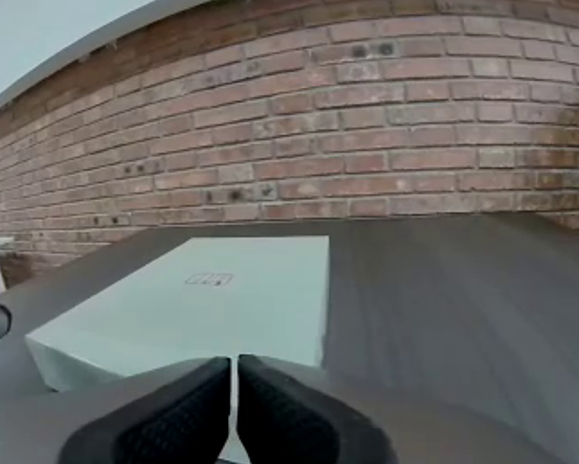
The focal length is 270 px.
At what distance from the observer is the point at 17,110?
83.5 centimetres

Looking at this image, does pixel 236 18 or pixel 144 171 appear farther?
pixel 144 171

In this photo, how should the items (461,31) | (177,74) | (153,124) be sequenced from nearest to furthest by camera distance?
1. (461,31)
2. (177,74)
3. (153,124)

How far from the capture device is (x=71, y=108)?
794mm

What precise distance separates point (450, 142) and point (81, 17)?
1172mm

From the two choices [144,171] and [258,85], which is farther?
[144,171]

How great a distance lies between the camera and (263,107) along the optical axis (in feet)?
2.33

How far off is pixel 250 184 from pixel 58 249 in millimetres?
1014

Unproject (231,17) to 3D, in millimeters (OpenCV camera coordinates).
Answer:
(-146, -627, 645)

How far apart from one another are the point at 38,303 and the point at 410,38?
1.02m

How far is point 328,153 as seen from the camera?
0.72m

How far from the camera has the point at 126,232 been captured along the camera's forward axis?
891mm

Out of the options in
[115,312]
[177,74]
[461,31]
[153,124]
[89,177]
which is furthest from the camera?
[89,177]

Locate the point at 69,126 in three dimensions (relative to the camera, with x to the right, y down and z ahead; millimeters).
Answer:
(-869, -426, 816)

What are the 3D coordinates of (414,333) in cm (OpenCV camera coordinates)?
(13.3, 10.6, 27.4)

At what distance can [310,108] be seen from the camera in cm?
69.5

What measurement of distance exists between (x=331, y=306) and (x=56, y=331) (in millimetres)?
302

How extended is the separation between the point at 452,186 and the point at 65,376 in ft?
2.78

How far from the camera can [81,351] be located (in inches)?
6.17

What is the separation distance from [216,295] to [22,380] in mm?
233

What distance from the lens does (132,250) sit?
1.995 ft

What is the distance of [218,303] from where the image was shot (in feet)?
0.76

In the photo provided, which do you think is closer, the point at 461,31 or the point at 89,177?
the point at 461,31
